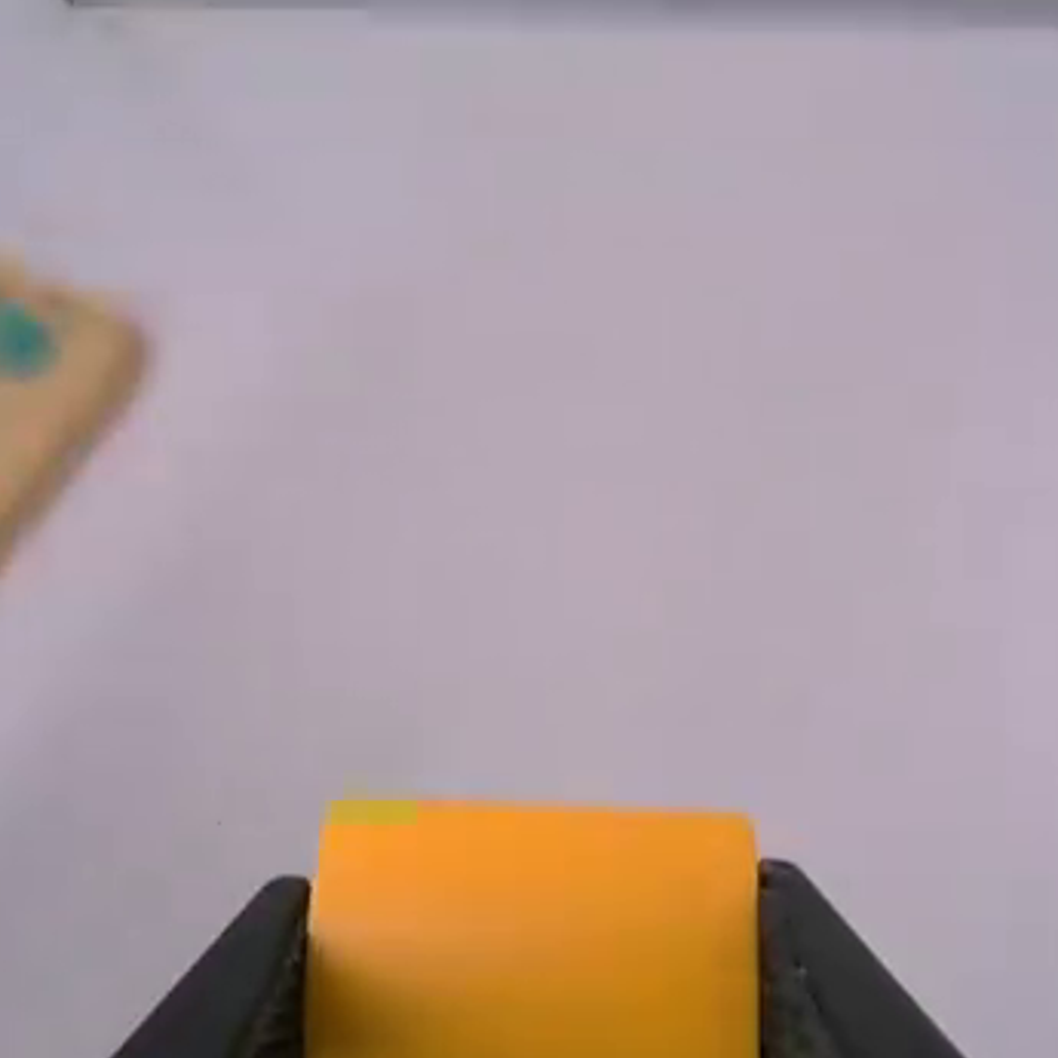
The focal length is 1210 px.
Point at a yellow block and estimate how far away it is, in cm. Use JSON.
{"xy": [532, 985], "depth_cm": 8.2}
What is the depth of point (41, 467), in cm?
48.4
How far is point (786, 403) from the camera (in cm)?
33.8
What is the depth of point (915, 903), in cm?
25.1
